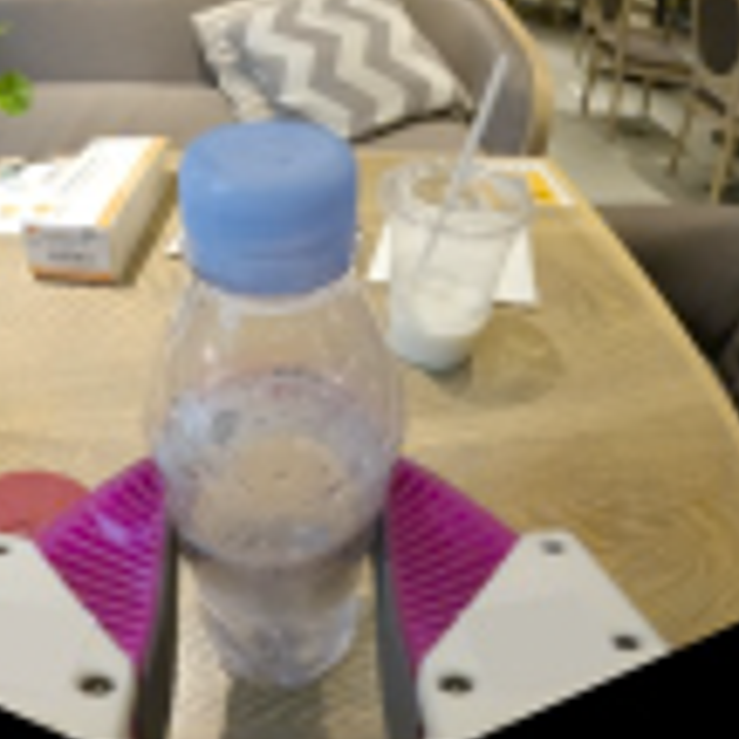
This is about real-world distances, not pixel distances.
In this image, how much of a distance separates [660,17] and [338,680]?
4.722 meters

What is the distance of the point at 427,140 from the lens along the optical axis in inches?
44.55

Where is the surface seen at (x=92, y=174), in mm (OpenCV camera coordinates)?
(-223, -151, 427)

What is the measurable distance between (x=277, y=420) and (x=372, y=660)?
18.4 cm

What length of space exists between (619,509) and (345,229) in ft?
0.907

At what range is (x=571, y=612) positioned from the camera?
0.293 feet

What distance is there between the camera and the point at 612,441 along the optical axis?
1.122 ft

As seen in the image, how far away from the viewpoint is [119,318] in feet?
1.266

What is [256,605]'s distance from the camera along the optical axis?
0.143 m

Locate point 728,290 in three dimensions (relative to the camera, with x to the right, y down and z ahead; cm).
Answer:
(51.1, -7.4, 72.6)

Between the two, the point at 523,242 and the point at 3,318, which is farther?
the point at 523,242

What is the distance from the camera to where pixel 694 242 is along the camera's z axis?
731 millimetres

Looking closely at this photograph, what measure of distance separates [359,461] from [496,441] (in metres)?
0.240

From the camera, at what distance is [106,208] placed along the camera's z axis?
392 mm

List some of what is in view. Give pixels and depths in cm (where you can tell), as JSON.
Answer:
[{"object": "clear glass", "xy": [441, 270]}, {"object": "flat box", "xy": [71, 201], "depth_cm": 39.4}, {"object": "light blue cap", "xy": [270, 201], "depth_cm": 8.3}, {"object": "clear plastic bottle", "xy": [277, 420]}, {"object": "patterned cushion", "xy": [331, 51], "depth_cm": 109.6}]

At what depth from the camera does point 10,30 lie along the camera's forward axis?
1.200 meters

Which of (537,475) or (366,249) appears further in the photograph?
(366,249)

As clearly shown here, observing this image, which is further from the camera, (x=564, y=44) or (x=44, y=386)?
(x=564, y=44)
